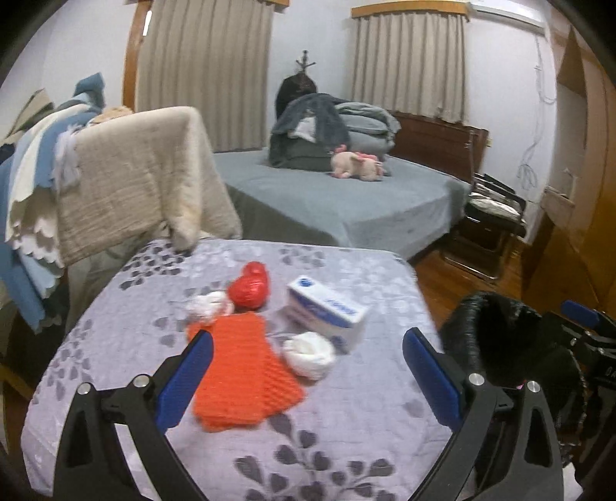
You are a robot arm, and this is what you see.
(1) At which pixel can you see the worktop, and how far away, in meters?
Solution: (347, 443), 0.18 metres
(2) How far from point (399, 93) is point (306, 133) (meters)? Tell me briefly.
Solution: About 1.63 metres, straight-line.
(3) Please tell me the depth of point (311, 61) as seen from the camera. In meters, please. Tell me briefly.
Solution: 2.18 metres, roughly.
